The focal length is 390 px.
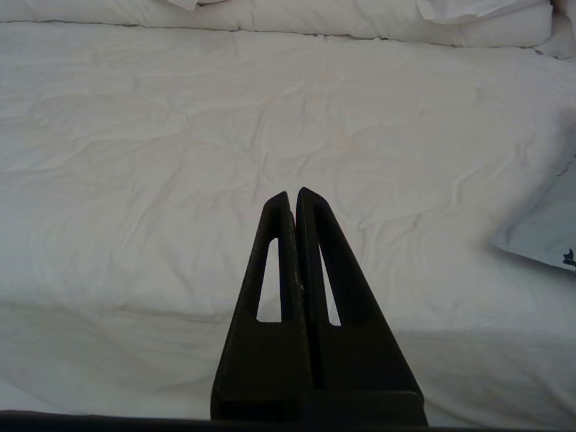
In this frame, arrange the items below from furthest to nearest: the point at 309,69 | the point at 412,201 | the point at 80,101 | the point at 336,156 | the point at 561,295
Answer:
the point at 309,69 → the point at 80,101 → the point at 336,156 → the point at 412,201 → the point at 561,295

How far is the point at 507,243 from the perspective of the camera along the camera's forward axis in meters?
0.474

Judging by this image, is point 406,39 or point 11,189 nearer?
point 11,189

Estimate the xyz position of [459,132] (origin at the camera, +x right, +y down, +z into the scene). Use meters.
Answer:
(0.324, -0.160, 0.770)

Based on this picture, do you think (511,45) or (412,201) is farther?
(511,45)

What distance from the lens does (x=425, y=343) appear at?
45.6cm

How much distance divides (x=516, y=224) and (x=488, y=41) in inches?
36.19

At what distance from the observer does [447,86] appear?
94.3 cm

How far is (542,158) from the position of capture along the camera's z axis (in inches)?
28.28

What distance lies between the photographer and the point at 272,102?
0.793 meters

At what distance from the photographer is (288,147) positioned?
66.0 cm

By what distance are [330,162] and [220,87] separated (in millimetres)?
340

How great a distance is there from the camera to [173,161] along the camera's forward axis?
592 millimetres

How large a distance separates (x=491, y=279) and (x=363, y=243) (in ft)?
0.510

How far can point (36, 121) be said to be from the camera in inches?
25.23

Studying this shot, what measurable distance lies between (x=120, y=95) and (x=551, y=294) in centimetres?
77.4

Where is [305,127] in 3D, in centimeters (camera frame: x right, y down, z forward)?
(2.9, -16.3, 72.4)

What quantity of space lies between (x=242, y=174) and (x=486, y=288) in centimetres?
35.4

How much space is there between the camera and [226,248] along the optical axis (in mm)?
464

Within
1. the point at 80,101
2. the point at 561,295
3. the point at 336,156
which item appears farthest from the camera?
the point at 80,101

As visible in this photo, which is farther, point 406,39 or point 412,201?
point 406,39

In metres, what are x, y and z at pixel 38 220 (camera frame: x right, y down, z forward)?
(-0.318, 0.006, 0.469)

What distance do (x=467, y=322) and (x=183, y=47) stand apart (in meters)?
0.907
